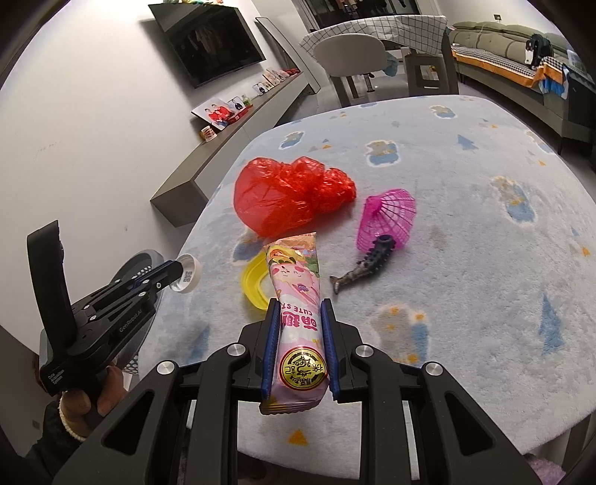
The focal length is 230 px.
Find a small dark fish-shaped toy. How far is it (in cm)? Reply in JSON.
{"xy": [367, 267], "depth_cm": 19.9}
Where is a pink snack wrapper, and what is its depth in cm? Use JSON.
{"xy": [298, 299], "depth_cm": 11.1}
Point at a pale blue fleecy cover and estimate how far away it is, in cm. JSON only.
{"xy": [484, 209], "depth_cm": 19.1}
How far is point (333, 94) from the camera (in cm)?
240.1
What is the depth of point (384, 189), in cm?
27.0
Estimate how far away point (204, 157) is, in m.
0.92
